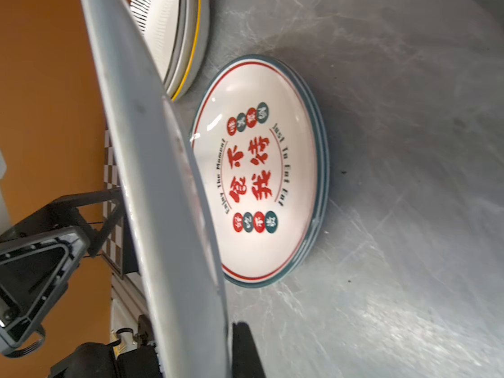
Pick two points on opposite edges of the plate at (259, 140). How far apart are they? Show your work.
True size ~ 18.4 cm
Edge pixels: (238, 58), (291, 270)
Size in pixels = sqrt((291 - 238)**2 + (270 - 58)**2) = 219 px
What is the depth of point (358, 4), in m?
0.223
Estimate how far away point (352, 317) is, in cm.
22.1
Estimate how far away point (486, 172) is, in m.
0.161
